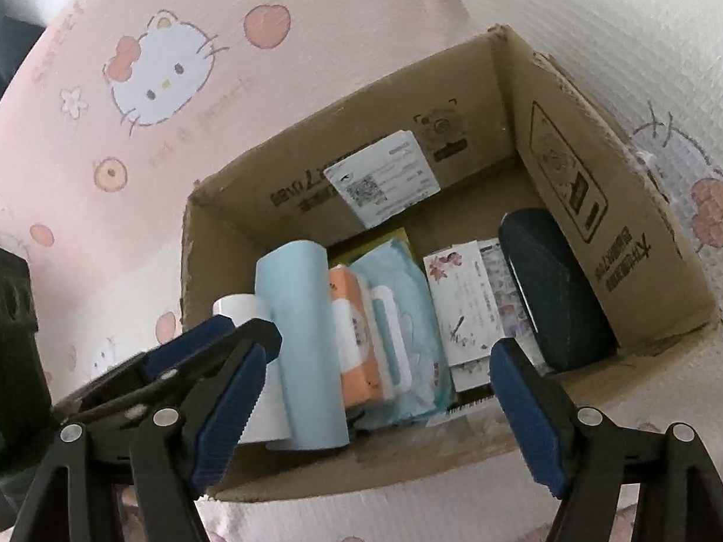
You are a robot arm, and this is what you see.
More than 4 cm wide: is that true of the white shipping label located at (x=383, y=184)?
Yes.

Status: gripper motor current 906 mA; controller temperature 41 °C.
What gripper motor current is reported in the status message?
The reported gripper motor current is 906 mA.

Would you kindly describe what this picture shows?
An open cardboard box holding assorted packets, cylindrical items and a dark case rests on patterned fabric, with parts of a black and blue gripper in the foreground.

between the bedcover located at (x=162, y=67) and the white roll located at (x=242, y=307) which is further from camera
The bedcover.

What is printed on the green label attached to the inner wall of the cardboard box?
The label is white rather than green, and it bears a square code and small printed text.

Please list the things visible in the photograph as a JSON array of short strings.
["open cardboard box", "light-blue cylindrical item", "white cylindrical item", "orange and white packet", "light-blue packet with a white lid", "small white box with a floral design", "dark rounded case", "white label with a square code", "patterned fabric", "black and blue gripper"]

